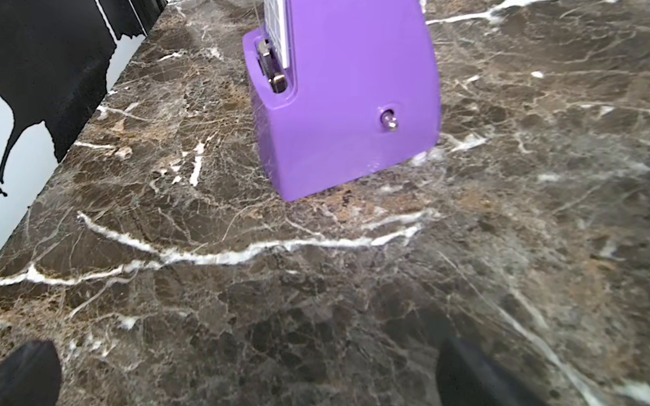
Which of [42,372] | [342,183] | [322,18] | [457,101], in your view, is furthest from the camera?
[457,101]

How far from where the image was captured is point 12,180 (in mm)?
295

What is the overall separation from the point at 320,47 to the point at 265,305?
0.409ft

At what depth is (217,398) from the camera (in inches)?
7.25

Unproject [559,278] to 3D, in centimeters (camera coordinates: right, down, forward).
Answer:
(9.9, 2.8, 20.3)

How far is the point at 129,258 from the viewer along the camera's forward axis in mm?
230

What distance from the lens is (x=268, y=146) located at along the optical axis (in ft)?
0.76

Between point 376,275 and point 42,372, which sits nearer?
point 42,372

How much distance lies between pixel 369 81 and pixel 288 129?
1.96 inches

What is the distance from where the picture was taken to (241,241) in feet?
0.75

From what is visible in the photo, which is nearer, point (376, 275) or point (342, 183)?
point (376, 275)

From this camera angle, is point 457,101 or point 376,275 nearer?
point 376,275

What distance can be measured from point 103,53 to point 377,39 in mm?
345

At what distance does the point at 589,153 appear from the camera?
0.24 m

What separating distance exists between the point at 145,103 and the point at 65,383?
21.5 centimetres

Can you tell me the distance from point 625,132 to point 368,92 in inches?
5.47

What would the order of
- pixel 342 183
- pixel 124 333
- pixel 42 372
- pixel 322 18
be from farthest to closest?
pixel 342 183, pixel 124 333, pixel 322 18, pixel 42 372

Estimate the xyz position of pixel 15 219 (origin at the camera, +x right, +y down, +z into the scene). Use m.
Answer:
(-0.267, 0.016, 0.300)

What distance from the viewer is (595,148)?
0.24 metres

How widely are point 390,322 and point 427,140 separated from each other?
104mm

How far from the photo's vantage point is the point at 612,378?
18.1 centimetres

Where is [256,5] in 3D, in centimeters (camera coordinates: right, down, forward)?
(-7.4, -20.0, 39.3)

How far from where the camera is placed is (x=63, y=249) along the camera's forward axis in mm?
238
